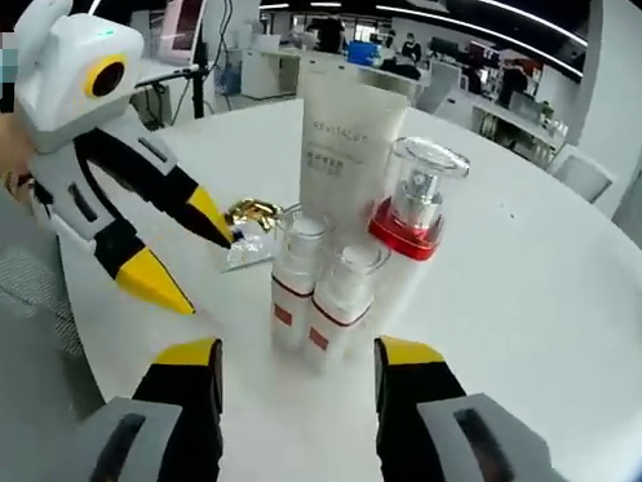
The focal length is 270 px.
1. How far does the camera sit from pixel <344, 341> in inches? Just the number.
6.4
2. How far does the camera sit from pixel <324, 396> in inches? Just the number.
7.2
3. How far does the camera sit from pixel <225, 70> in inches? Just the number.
127.3
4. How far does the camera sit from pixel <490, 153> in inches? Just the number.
28.0
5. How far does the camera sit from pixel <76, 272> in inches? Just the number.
8.5
